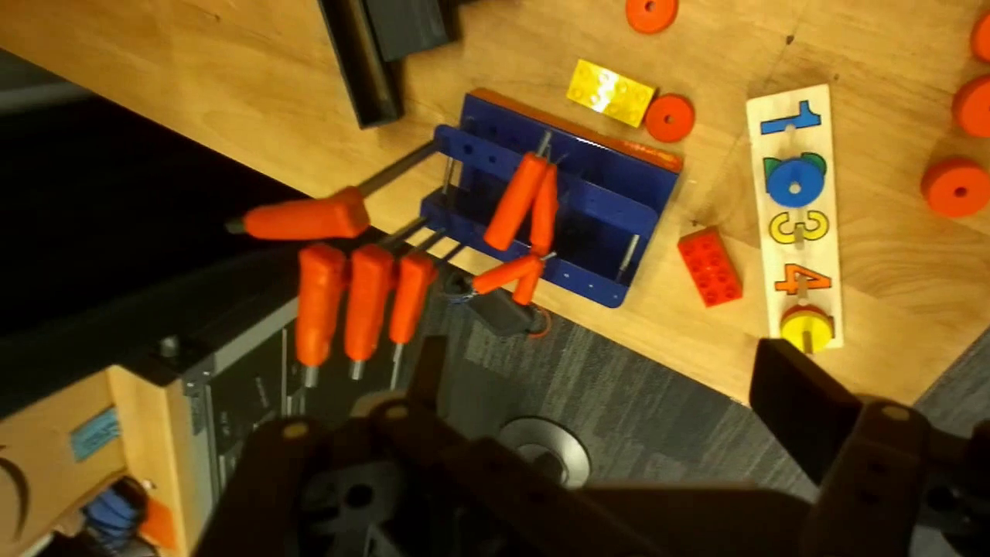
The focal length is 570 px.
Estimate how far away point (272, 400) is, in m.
1.12
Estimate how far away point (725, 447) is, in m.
1.66
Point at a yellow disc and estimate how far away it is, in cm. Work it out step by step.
Location: (806, 327)
Edges: (788, 315), (827, 343)
Apparent size = √((827 - 788)² + (343 - 315)²) = 48 px
Actual size ≈ 3.8 cm
Depth = focal length · actual size / apparent size = 570 · 3.8 / 48 = 45.1 cm
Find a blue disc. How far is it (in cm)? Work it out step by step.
Location: (799, 172)
Edges: (779, 166), (813, 201)
Apparent size = √((813 - 779)² + (201 - 166)²) = 49 px
Actual size ≈ 3.7 cm
Depth = focal length · actual size / apparent size = 570 · 3.7 / 49 = 43.0 cm
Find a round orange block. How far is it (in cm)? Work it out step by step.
Location: (957, 179)
Edges: (955, 158), (955, 216)
Apparent size = 216 - 158 = 58 px
Actual size ≈ 4.0 cm
Depth = focal length · actual size / apparent size = 570 · 4.0 / 58 = 39.3 cm
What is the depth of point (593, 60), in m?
0.46
